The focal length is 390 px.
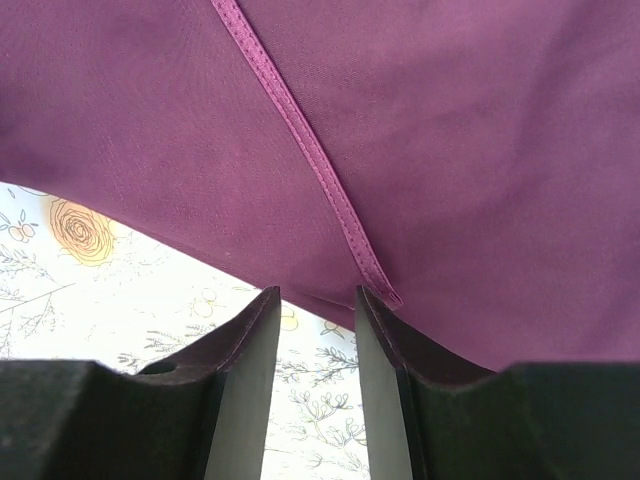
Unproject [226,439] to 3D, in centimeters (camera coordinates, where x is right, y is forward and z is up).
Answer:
(-1.6, 6.6, -3.3)

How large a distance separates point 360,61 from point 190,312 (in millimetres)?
151

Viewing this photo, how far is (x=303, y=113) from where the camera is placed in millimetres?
151

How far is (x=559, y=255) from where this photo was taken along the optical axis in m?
0.148

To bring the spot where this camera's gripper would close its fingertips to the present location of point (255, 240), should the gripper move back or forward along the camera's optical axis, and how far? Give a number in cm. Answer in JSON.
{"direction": "forward", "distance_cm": 2.2}

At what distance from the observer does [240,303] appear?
0.201 metres

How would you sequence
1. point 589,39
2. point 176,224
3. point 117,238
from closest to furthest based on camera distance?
point 589,39 < point 176,224 < point 117,238

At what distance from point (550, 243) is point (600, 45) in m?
0.067

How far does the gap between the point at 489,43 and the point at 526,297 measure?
96mm

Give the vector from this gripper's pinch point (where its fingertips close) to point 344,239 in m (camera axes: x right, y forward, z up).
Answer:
(0.011, 0.013, 0.021)

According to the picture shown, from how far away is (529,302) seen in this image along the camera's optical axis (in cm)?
15.8

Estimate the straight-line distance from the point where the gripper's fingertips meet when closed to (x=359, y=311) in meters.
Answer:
0.026

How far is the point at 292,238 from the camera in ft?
0.548

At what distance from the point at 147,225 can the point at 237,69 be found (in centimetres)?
8.4

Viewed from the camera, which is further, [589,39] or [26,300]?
[26,300]

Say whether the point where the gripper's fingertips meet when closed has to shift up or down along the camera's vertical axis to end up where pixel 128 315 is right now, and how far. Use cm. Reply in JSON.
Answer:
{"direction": "down", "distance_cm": 2.2}

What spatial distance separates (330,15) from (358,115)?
0.115ft

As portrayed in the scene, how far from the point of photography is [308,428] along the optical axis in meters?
0.226

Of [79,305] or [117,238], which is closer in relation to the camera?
[117,238]

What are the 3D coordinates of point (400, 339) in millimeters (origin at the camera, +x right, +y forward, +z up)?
(19, 91, -22)

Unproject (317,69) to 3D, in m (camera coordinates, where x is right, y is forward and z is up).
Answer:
(-0.001, 0.143, 0.064)

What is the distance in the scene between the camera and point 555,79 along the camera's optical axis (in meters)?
0.125

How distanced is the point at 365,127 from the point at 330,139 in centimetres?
1.4

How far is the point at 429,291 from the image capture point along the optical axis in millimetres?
166

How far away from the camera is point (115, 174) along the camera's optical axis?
0.178m

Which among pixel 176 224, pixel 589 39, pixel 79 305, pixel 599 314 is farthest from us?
pixel 79 305

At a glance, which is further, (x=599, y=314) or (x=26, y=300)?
(x=26, y=300)
